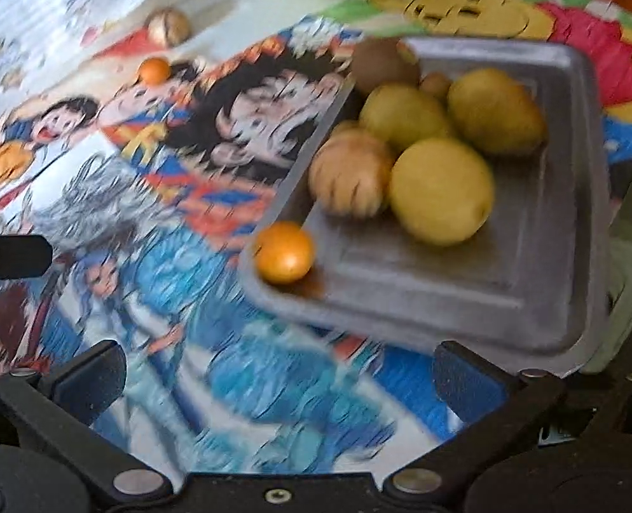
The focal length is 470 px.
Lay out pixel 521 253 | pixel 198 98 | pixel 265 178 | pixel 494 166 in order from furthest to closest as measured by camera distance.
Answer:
1. pixel 198 98
2. pixel 265 178
3. pixel 494 166
4. pixel 521 253

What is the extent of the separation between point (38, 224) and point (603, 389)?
0.384m

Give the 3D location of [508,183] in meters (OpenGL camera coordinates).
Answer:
(0.126, 0.046, -0.290)

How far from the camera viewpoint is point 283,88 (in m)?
0.399

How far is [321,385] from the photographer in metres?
0.229

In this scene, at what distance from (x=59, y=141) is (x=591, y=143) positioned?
1.517 ft

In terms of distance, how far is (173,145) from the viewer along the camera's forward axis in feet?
1.228

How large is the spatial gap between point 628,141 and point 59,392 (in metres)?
0.354

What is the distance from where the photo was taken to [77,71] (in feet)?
1.557

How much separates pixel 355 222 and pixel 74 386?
0.224m

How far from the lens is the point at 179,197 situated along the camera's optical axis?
0.333 m

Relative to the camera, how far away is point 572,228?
25.5 cm

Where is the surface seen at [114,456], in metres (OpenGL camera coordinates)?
(-0.029, -0.030, -0.061)

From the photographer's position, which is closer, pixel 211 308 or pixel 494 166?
pixel 211 308

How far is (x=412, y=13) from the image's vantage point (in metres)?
0.465

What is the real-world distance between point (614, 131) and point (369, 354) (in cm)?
24.0

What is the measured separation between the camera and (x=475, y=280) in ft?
0.834

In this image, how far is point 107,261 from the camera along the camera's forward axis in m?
0.299

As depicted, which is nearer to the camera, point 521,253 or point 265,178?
point 521,253

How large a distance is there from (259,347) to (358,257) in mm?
80

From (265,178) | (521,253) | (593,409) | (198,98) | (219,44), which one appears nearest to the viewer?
(593,409)

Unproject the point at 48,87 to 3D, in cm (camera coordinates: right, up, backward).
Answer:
(-30.8, 19.4, -46.1)

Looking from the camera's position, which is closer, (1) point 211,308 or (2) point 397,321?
(2) point 397,321
